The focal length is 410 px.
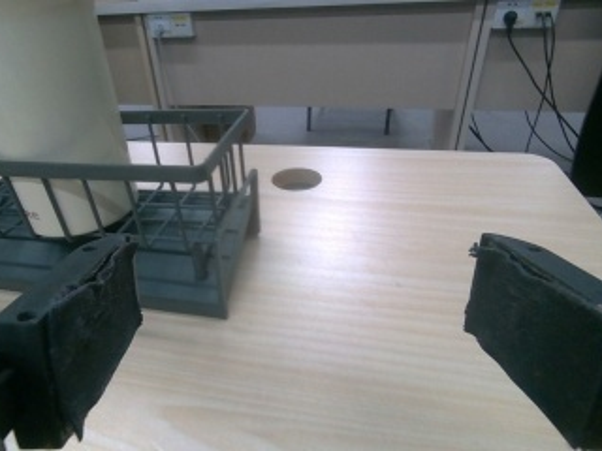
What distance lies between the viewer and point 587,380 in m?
0.07

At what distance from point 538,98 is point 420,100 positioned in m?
0.38

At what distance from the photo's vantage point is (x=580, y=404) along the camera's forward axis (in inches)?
2.83

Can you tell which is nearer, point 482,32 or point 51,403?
point 51,403

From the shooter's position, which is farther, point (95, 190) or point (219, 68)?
point (219, 68)

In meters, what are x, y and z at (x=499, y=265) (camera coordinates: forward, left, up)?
(0.090, -0.042, -0.009)

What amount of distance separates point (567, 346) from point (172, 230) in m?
0.27

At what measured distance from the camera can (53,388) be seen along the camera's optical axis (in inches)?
2.47

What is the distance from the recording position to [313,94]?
1588 millimetres

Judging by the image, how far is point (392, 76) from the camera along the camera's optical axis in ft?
4.92

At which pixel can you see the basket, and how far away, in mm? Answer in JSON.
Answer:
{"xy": [190, 173], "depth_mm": 200}

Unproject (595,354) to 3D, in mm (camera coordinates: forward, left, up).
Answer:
(69, -46, -20)

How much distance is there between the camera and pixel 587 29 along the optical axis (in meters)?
1.32

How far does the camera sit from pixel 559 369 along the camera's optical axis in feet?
0.25

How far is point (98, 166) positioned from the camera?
0.686 ft

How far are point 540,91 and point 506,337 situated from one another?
1568 millimetres

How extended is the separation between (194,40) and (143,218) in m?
1.48

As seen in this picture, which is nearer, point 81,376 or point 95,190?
point 81,376
